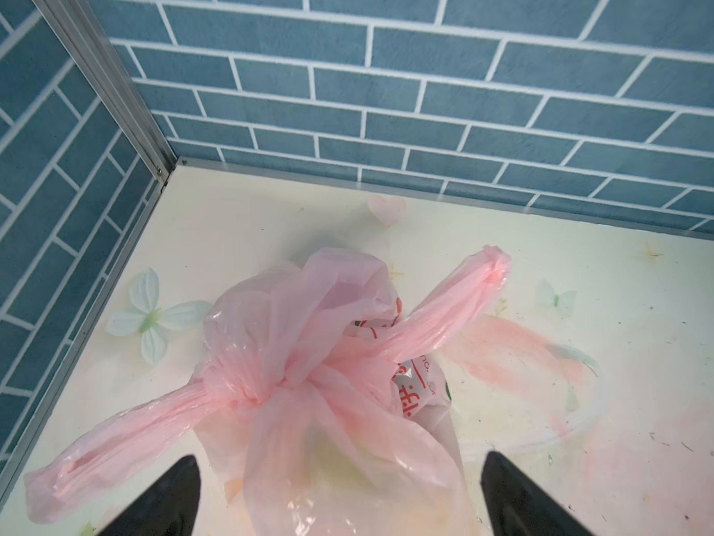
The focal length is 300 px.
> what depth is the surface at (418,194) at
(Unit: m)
0.439m
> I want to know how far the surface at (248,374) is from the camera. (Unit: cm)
15.1cm
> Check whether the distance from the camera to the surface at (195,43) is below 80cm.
Yes
